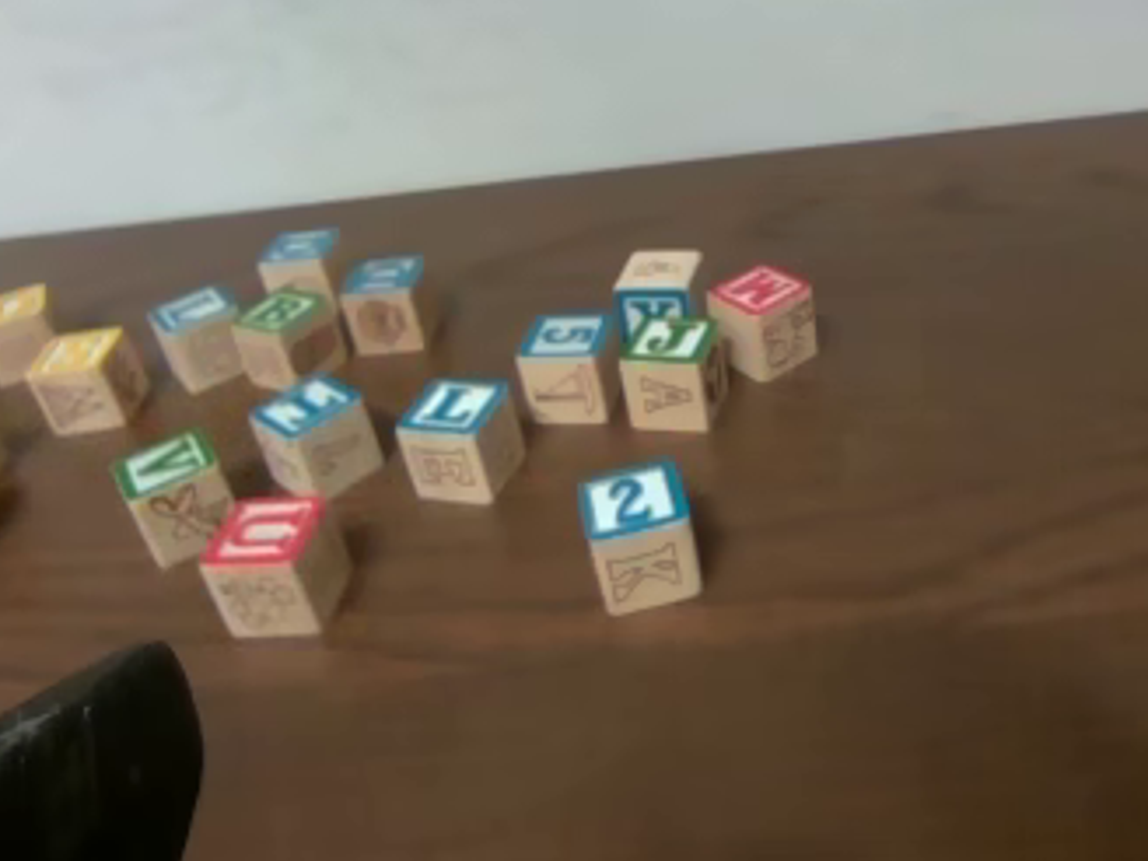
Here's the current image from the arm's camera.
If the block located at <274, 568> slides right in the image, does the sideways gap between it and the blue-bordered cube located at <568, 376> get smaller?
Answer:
yes
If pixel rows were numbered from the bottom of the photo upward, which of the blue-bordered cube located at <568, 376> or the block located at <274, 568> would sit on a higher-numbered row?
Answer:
the blue-bordered cube
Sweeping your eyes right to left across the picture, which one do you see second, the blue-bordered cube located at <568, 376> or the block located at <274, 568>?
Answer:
the block
